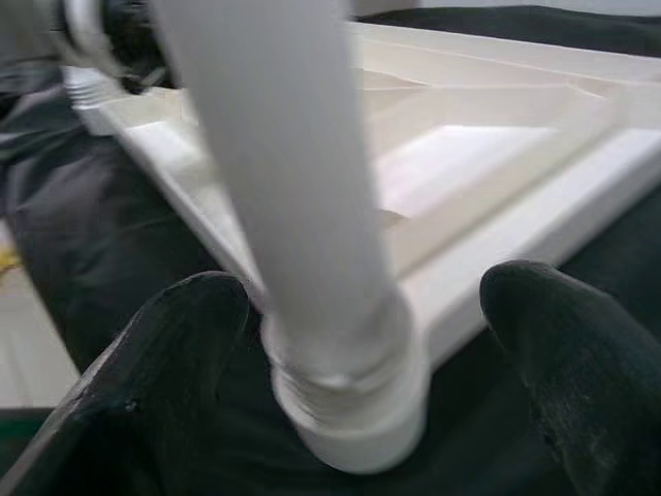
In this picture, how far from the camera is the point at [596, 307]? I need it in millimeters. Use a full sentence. From the viewpoint of this photo, the point at [596, 307] is 70 millimeters away.
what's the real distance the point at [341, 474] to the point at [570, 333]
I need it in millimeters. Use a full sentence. The point at [570, 333] lies at a distance from the point at [341, 474] of about 106 millimeters.
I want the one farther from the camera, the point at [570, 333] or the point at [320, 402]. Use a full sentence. Between the point at [570, 333] and the point at [320, 402], the one lying at greater depth is the point at [320, 402].
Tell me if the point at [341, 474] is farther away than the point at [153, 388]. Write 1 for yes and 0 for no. 1
